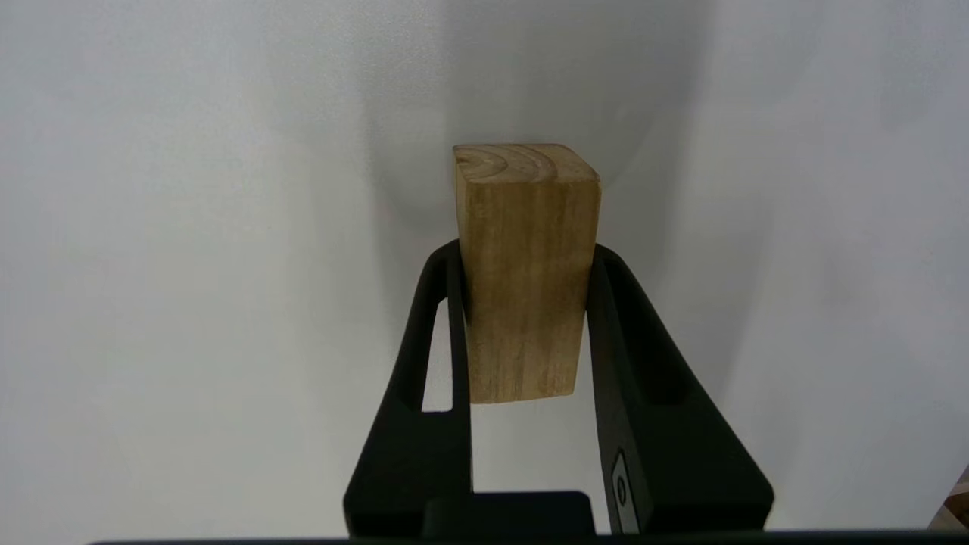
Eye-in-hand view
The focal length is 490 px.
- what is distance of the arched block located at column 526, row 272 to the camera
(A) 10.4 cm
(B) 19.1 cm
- A
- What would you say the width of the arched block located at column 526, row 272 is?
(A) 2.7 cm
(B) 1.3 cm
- A
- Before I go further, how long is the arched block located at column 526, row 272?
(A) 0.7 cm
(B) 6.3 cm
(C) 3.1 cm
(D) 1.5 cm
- B
